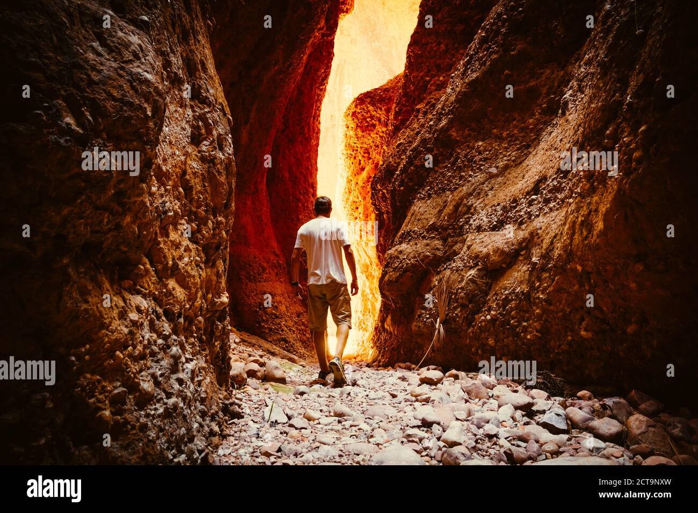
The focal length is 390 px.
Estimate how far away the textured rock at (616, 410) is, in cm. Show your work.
Endpoints: (603, 399), (629, 417)
Real span ≈ 19.1 cm
Span in the image = √((629 − 603)² + (417 − 399)²) = 32 px
Distance from the camera = focal length × real span / span in the image = 390 × 19.1 / 32 = 232.8 cm
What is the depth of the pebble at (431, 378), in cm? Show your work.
Endpoints: (419, 375), (443, 378)
Real span ≈ 23.5 cm
Span in the image = √((443 − 419)² + (378 − 375)²) = 24 px
Distance from the camera = focal length × real span / span in the image = 390 × 23.5 / 24 = 381.9 cm
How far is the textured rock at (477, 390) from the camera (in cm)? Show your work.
Endpoints: (462, 389), (487, 389)
Real span ≈ 20.3 cm
Span in the image = 487 − 462 = 25 px
Distance from the camera = focal length × real span / span in the image = 390 × 20.3 / 25 = 316.7 cm
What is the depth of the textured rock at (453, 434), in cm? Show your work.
Endpoints: (463, 424), (447, 446)
Real span ≈ 15.1 cm
Span in the image = √((463 − 447)² + (446 − 424)²) = 27 px
Distance from the camera = focal length × real span / span in the image = 390 × 15.1 / 27 = 218.1 cm
